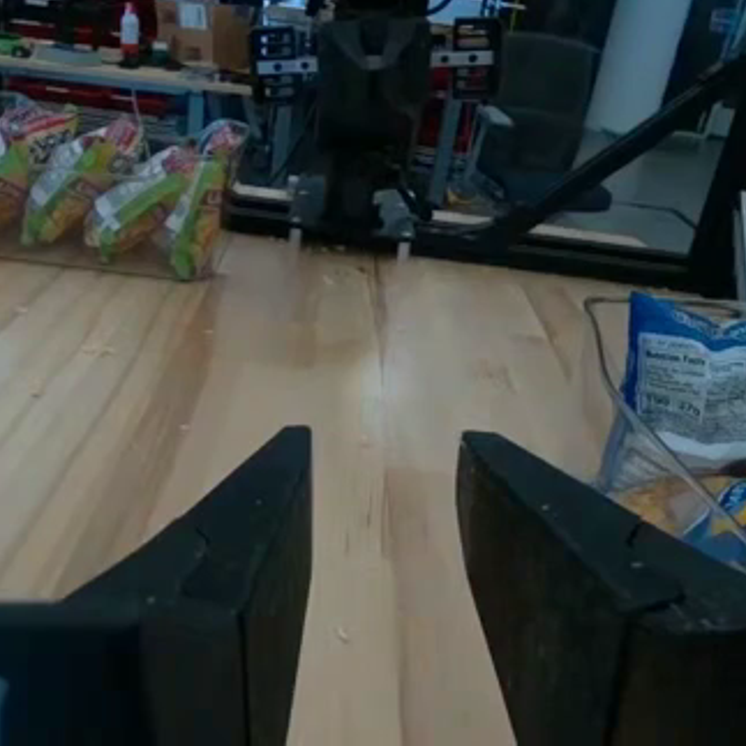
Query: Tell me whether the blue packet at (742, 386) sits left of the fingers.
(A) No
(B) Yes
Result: (A) No
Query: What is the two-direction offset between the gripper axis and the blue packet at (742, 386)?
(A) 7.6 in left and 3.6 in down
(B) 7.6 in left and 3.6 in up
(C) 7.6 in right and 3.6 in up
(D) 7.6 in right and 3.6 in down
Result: (D) 7.6 in right and 3.6 in down
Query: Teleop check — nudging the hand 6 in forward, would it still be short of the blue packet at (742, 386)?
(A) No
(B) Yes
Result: (B) Yes
